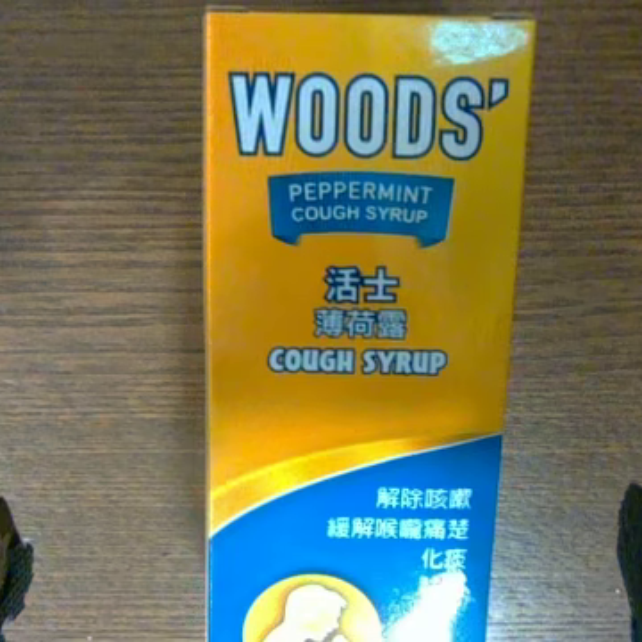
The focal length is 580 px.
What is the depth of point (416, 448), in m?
0.11
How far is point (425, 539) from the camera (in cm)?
10.9
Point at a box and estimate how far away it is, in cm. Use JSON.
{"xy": [368, 106], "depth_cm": 9.7}
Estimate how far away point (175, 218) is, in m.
0.14
